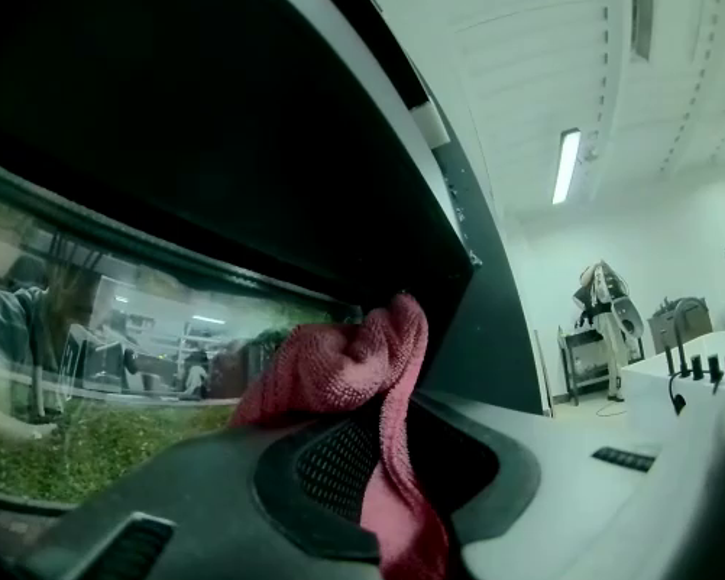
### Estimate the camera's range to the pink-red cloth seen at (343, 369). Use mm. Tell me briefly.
Maybe 88 mm.

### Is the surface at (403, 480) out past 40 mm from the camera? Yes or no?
yes

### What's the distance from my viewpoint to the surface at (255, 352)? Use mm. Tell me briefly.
Estimated at 92 mm.

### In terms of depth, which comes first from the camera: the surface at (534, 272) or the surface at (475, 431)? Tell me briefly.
Going with the surface at (475, 431).

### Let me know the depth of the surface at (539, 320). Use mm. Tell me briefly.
Approximately 2250 mm.

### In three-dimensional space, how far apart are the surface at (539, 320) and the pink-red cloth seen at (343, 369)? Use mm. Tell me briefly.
The distance is about 3134 mm.

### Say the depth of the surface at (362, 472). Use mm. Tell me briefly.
About 84 mm from the camera.

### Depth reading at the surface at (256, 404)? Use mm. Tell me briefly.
84 mm, roughly.

